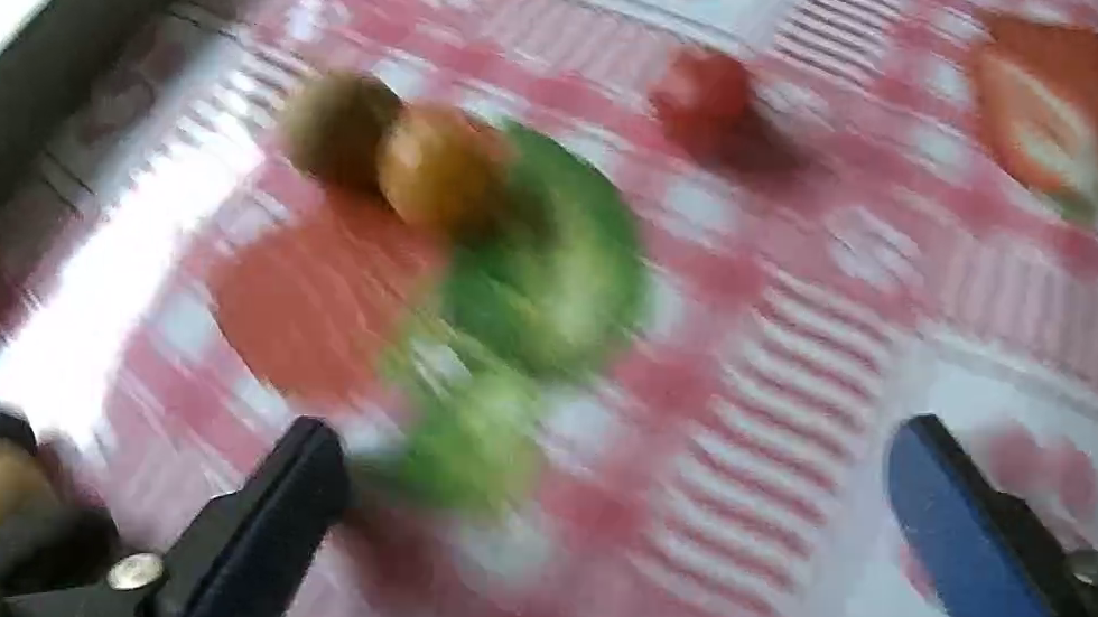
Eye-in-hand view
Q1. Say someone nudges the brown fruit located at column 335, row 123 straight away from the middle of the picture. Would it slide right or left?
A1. Left

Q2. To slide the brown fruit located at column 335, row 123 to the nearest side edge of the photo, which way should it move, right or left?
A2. Left

